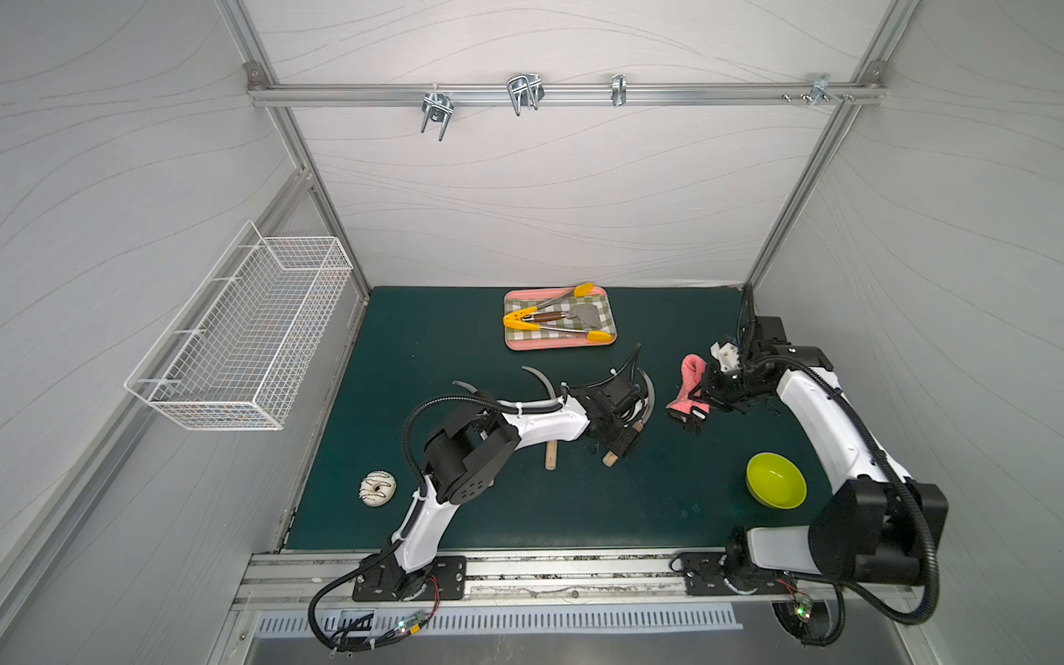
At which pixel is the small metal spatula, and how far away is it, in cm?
(589, 314), 116.7 cm
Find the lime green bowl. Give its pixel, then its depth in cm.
(776, 481), 86.6 cm
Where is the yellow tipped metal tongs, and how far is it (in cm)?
(513, 320), 111.6 cm
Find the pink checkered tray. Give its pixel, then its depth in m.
(548, 317), 1.134 m
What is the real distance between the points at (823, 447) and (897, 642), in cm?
53.0
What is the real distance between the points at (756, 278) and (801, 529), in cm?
86.0
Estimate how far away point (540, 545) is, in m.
0.789
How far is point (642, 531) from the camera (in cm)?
81.6
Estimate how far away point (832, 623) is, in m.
0.709
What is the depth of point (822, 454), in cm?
50.3
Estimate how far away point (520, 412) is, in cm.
55.3
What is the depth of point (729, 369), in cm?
75.7
